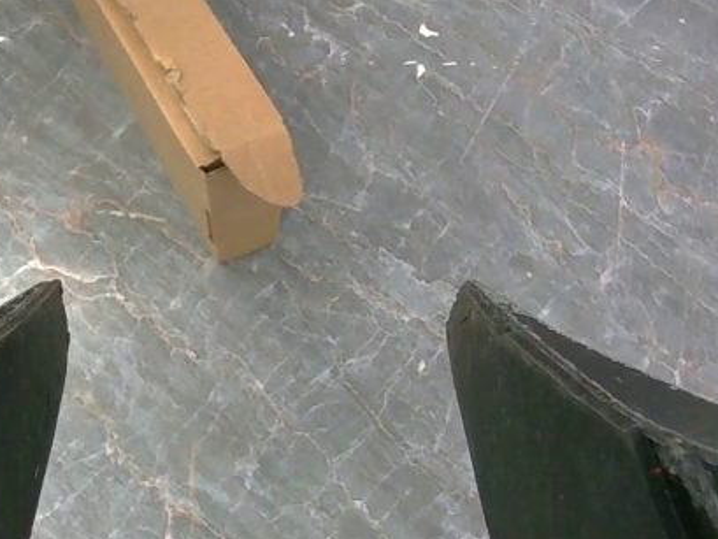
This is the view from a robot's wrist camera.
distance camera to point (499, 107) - 0.415 m.
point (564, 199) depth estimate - 0.409 m.
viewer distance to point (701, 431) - 0.082 m.
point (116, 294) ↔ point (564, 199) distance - 0.233 m.
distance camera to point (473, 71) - 0.417 m.
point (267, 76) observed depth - 0.390 m.
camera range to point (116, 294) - 0.346 m.
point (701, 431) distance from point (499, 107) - 0.350 m.
